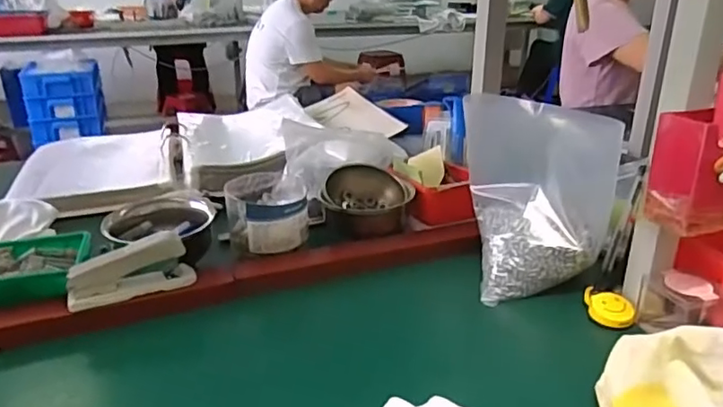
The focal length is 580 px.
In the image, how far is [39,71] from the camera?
2.529 meters

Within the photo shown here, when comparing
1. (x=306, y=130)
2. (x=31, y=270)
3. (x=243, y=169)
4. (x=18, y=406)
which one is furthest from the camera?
(x=243, y=169)

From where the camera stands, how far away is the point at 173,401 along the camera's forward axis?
2.014 ft

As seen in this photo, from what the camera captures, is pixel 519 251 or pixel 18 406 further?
pixel 519 251

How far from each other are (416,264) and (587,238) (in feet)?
0.686

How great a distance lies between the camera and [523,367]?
69.2 cm

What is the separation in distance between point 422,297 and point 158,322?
317mm

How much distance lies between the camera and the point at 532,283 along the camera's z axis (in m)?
0.627

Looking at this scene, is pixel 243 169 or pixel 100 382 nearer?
pixel 100 382

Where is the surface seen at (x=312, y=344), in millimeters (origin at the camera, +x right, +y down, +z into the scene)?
(-60, 173, 707)

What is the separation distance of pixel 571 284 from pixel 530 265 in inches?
3.29

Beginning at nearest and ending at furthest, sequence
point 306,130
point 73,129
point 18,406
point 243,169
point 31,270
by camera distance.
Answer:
point 18,406 < point 31,270 < point 306,130 < point 243,169 < point 73,129

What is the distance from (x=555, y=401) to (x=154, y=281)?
0.474 m

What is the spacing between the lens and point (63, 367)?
56.6 cm

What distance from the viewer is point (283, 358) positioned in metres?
0.691

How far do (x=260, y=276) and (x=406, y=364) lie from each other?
215mm

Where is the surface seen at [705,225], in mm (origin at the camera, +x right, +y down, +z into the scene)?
(297, 19, 500)

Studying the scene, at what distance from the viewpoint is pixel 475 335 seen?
0.714m

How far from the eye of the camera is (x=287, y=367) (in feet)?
2.268

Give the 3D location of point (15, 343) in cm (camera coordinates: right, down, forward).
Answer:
(-33.8, 13.7, 55.9)

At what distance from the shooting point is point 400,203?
0.772 metres

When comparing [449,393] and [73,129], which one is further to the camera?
[73,129]

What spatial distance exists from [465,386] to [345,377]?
14.7 cm
